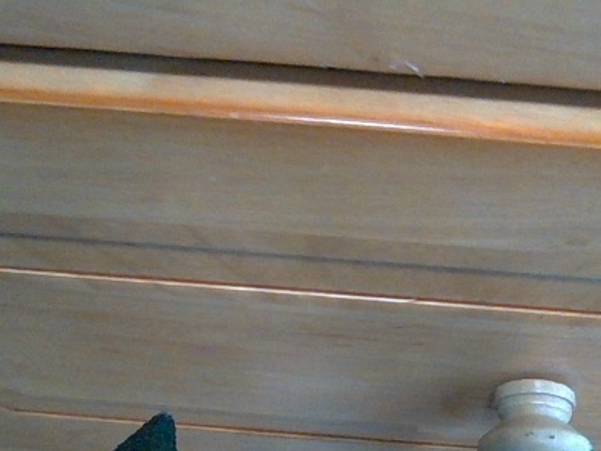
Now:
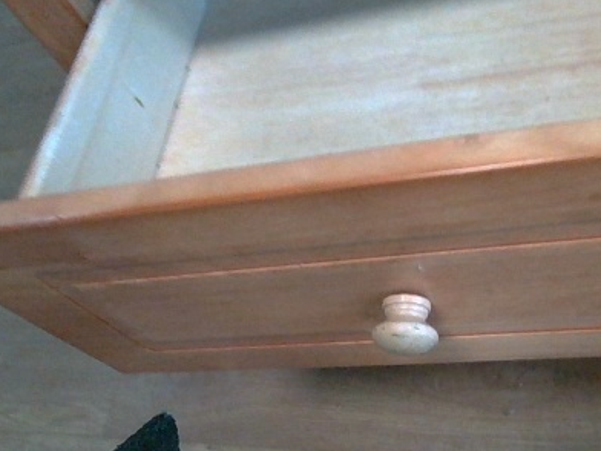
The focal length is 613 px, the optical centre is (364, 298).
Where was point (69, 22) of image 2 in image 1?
out of view
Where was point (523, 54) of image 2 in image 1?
out of view
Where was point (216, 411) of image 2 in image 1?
out of view
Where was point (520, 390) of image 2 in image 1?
out of view
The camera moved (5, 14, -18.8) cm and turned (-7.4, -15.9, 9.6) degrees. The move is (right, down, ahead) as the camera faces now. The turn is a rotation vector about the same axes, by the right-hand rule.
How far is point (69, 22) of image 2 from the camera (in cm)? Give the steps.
In image 1: out of view, so can't triangulate
Depth ≈ 33.4 cm
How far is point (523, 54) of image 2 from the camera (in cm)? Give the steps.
In image 1: out of view, so can't triangulate
Depth ≈ 32.3 cm
